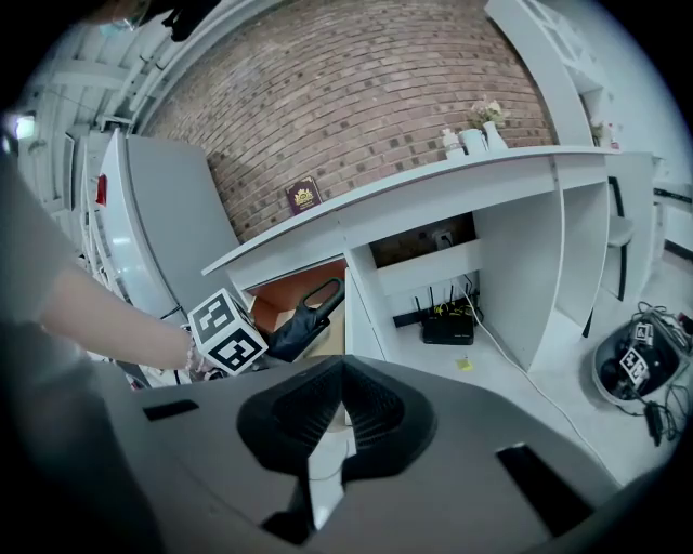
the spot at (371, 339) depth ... 34.2 cm
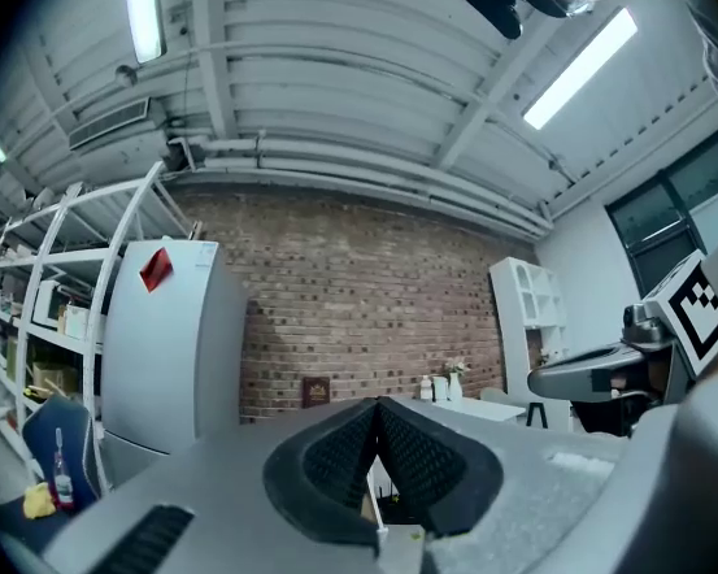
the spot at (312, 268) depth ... 143.2 cm
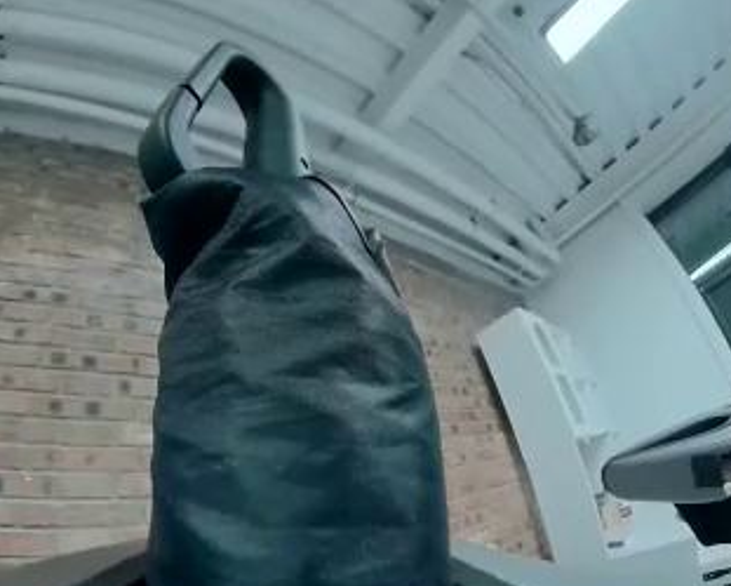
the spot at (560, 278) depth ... 284.0 cm
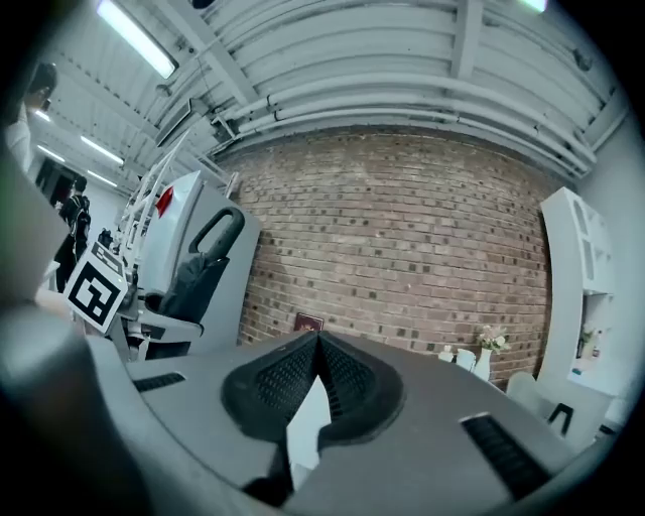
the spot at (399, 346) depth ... 68.6 cm
